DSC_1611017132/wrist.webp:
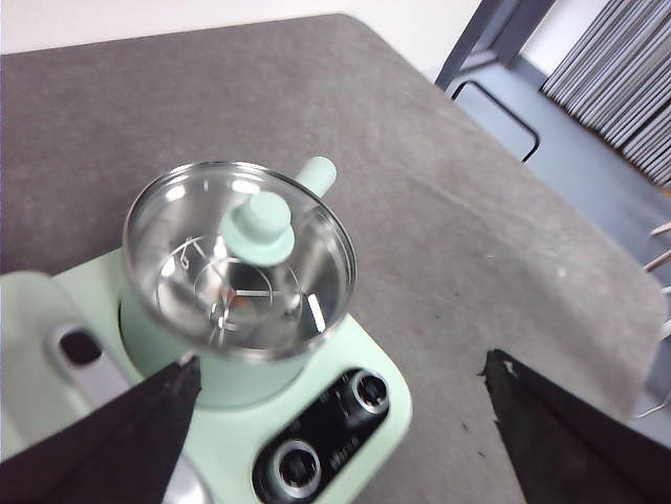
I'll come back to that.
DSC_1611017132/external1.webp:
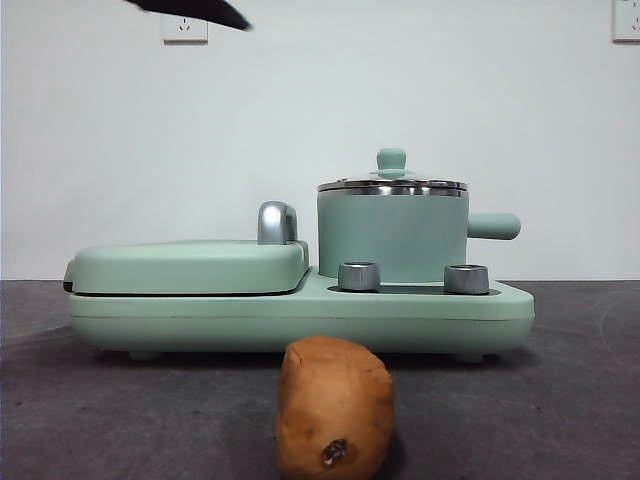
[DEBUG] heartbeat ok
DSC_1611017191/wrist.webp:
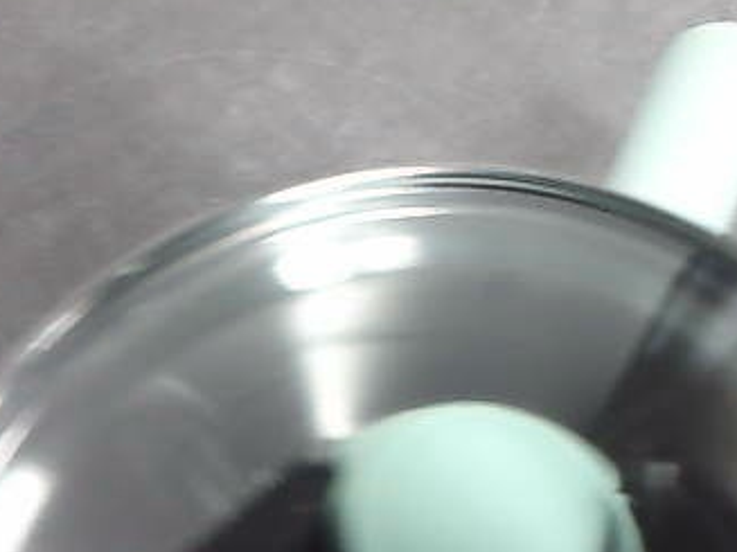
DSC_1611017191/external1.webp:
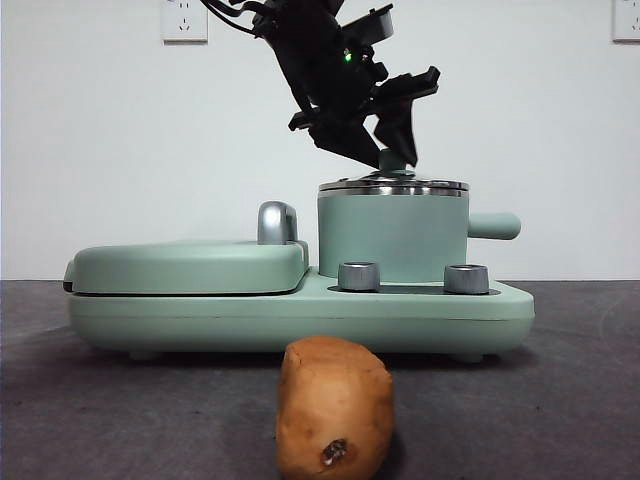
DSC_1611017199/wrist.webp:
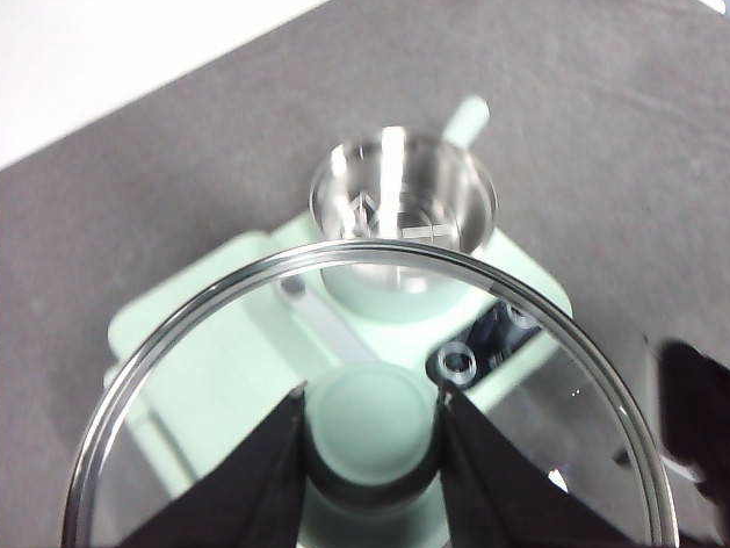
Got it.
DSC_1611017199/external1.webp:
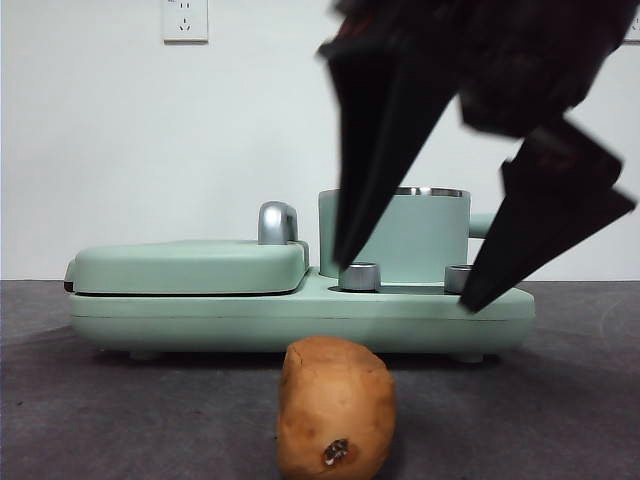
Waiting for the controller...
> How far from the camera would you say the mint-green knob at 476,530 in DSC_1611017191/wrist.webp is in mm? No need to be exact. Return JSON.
{"estimate_mm": 104}
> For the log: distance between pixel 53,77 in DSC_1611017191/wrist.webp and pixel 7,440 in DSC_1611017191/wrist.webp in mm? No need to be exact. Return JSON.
{"estimate_mm": 264}
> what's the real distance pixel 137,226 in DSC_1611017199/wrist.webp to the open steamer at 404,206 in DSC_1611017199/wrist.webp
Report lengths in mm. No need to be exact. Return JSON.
{"estimate_mm": 305}
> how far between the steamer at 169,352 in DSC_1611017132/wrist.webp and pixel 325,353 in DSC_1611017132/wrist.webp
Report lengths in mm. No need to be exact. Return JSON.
{"estimate_mm": 145}
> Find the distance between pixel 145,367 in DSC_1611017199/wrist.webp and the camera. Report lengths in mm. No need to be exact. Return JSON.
{"estimate_mm": 156}
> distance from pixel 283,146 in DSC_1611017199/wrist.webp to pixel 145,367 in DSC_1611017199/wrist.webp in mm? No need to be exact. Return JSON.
{"estimate_mm": 525}
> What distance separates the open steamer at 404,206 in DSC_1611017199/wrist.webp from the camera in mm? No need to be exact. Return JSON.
{"estimate_mm": 495}
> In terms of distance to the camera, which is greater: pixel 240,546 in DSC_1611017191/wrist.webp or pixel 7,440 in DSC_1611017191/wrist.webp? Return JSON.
{"estimate": "pixel 7,440 in DSC_1611017191/wrist.webp"}
